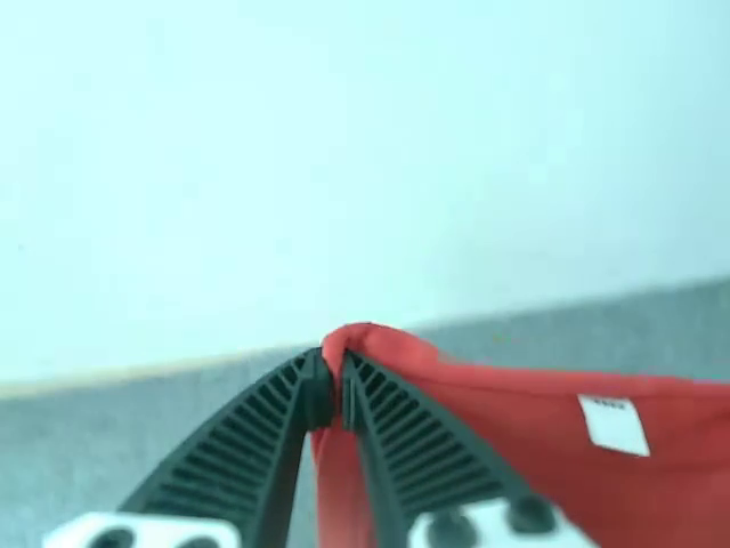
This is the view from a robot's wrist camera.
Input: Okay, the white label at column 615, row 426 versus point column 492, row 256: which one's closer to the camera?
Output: white label at column 615, row 426
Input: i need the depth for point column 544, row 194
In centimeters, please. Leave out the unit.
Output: 49.2
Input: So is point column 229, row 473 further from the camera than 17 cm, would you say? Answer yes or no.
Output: no
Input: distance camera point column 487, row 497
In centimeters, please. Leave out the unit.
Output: 7.9
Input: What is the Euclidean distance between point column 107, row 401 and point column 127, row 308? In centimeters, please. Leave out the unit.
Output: 10.4
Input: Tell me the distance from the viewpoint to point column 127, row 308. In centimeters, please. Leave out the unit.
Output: 55.3
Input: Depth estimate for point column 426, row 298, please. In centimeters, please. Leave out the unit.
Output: 56.0
